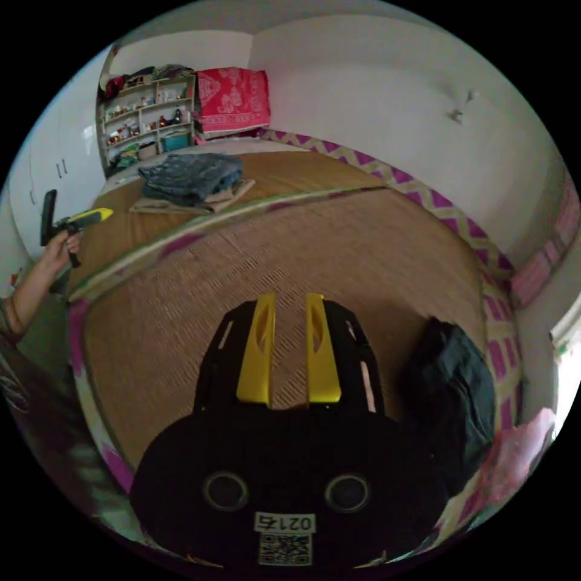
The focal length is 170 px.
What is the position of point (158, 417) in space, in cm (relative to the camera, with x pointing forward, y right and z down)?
(24.6, -28.9, 25.6)

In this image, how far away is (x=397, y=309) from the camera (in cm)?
51.0

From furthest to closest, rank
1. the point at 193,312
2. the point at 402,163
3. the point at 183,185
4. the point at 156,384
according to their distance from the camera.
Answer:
the point at 402,163 > the point at 183,185 > the point at 193,312 > the point at 156,384

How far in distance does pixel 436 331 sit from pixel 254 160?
175.1 cm

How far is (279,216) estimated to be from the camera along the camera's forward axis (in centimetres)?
69.9

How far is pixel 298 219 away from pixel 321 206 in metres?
0.22

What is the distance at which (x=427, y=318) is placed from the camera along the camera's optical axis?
0.51 m

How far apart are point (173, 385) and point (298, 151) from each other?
2573mm

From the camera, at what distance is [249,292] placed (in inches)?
17.95

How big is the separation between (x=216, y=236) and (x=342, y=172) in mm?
1514

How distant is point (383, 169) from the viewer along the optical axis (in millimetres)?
1533

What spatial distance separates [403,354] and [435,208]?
1.91 m

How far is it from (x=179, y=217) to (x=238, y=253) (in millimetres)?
369

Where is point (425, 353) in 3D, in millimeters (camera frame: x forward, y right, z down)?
(401, 385, 163)

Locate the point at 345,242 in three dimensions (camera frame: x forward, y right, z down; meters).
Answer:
(0.671, 0.212, -0.226)

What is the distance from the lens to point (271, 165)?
1.18 metres

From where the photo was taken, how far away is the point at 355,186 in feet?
3.88

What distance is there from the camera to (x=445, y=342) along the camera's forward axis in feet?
1.34

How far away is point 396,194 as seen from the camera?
137.4cm

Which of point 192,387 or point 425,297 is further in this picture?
point 425,297

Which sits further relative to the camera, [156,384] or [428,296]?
[428,296]

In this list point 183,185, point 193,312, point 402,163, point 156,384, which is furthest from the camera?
point 402,163
